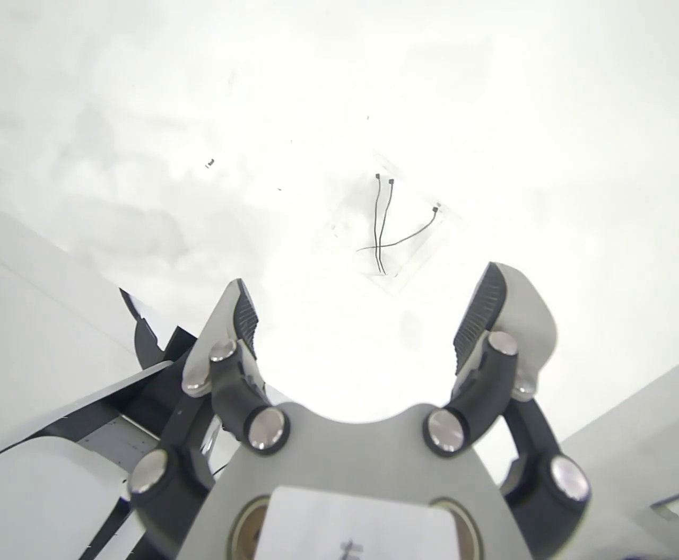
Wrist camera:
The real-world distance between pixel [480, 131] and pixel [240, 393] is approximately twenty-five centimetres.
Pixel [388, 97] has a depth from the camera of twenty-one centimetres.
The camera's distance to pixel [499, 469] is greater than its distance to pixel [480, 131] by ten centimetres.
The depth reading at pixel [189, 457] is seven centimetres.
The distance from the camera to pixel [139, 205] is twenty-seven centimetres.
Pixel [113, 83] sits twenty-four centimetres from the camera.
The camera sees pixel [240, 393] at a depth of seven centimetres.
